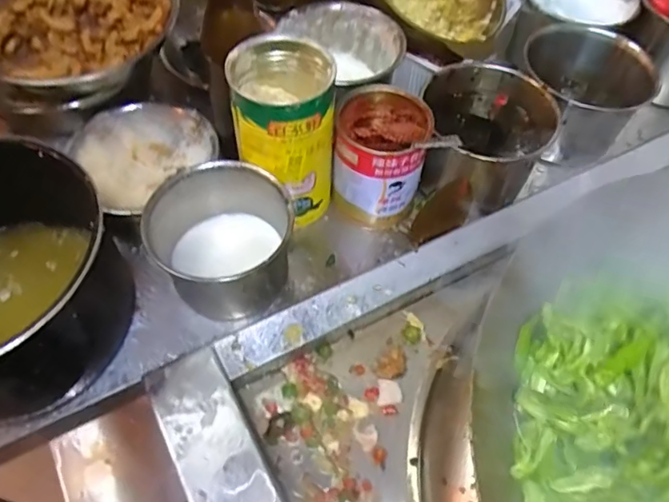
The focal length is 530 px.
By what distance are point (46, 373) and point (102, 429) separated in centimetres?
72.0

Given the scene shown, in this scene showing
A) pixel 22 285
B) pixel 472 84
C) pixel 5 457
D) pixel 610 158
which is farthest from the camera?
pixel 610 158

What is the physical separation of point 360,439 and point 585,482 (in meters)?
0.202

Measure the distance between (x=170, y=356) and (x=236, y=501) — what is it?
158 mm

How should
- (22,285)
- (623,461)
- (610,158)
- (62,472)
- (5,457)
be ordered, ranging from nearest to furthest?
(623,461) → (5,457) → (22,285) → (610,158) → (62,472)

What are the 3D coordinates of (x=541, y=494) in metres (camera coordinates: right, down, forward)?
(0.160, 0.188, 0.406)

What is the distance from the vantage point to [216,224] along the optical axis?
21.83 inches

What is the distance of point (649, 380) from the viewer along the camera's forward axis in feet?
1.363

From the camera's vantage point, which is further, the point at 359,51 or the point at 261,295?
the point at 359,51

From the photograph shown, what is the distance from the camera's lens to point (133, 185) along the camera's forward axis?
585mm

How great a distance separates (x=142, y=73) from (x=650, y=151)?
0.660 m

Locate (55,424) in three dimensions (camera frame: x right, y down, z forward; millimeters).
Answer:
(-264, 164, 497)

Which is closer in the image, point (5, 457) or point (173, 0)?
point (5, 457)

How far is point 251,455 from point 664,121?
67.8cm

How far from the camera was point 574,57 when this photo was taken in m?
0.649

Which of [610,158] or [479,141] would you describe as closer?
[479,141]

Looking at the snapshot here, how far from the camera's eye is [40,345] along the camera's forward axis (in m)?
0.400

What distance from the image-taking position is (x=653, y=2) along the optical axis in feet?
2.175

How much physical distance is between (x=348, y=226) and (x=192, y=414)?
0.875 ft

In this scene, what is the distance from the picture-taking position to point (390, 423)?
525mm

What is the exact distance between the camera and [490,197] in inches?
23.36

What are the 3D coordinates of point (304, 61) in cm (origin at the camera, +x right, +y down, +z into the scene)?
(-3.0, -18.9, 52.5)

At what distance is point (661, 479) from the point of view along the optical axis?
1.278ft
